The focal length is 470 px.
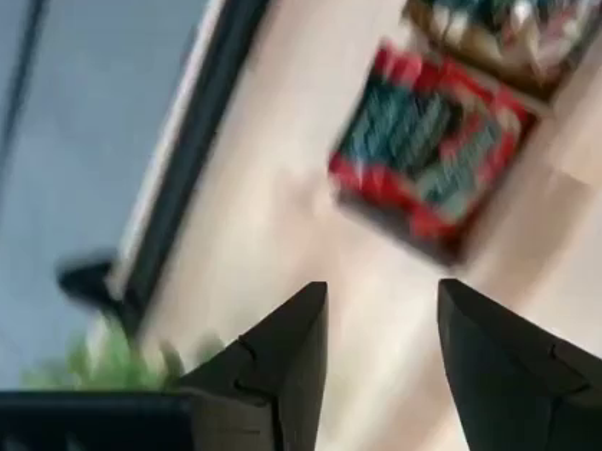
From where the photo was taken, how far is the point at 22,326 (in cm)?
196.8

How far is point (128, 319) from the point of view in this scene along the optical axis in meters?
0.36

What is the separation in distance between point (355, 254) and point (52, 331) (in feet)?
6.29

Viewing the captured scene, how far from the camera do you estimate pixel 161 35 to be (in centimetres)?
143.6

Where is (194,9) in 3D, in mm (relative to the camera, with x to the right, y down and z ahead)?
(-303, -622, 1364)

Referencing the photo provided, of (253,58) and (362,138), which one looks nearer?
(362,138)

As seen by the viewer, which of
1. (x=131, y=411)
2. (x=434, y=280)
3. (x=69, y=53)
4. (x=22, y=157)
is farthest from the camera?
(x=22, y=157)

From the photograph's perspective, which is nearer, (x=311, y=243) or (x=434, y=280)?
(x=434, y=280)

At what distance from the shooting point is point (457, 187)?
8.01 inches

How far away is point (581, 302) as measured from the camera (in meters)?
0.23

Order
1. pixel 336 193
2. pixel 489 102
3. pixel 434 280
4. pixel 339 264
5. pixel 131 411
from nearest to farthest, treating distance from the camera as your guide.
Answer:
pixel 131 411
pixel 489 102
pixel 336 193
pixel 434 280
pixel 339 264

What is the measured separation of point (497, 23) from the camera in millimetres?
176

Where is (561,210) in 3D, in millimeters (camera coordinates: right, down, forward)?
(137, -8, 234)

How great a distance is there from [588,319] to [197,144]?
262 millimetres

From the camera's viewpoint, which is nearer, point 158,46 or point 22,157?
point 158,46

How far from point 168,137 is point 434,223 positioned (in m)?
0.21

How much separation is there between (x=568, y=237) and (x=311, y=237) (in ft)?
0.50

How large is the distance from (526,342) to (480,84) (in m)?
0.15

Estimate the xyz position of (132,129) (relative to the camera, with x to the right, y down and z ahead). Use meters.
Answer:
(-0.537, -0.308, 1.548)

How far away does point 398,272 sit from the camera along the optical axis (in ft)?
0.92

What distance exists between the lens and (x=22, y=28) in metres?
1.73

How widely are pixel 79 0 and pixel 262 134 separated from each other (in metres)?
1.59

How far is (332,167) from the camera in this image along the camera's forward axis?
0.22 m
